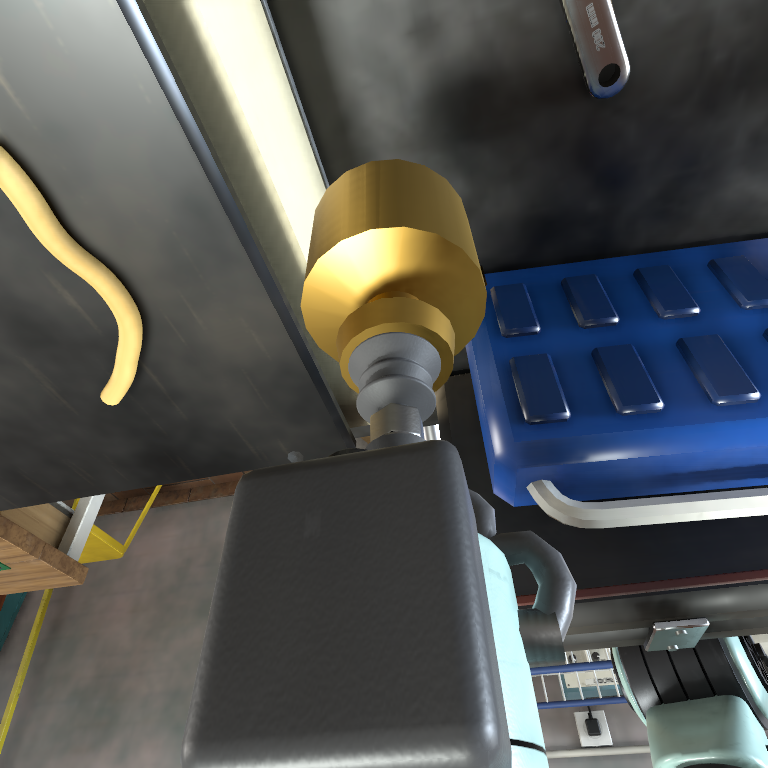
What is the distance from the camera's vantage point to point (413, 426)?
0.381ft

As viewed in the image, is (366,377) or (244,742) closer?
(244,742)

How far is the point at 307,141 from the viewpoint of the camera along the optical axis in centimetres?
29.6

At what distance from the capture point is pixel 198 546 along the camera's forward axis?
7.149 ft

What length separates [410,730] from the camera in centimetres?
4.5

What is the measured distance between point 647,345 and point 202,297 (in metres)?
0.248

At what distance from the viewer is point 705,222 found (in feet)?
1.154

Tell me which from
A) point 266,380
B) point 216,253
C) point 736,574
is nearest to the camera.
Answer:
point 216,253

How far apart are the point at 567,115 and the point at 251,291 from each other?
0.713 feet

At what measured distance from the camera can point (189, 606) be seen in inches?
78.81

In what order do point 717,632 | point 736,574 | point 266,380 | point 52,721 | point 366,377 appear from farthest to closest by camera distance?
point 52,721
point 717,632
point 736,574
point 266,380
point 366,377

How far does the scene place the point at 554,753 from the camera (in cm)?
141.1

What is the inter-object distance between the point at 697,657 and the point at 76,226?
588mm

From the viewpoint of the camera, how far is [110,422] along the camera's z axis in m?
0.290

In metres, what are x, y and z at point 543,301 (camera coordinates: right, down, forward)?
(0.107, -0.055, 0.338)

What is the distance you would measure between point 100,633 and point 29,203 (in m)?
2.343

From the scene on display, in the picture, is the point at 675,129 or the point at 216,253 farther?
the point at 675,129

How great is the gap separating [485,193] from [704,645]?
1.500ft

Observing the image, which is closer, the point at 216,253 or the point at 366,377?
the point at 366,377

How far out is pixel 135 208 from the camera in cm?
19.6

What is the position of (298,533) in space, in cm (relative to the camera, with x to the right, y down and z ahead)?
(-1.0, 1.8, 6.2)

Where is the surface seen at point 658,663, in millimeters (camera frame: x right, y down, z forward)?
(264, 269, 487)

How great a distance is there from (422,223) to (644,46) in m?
0.236
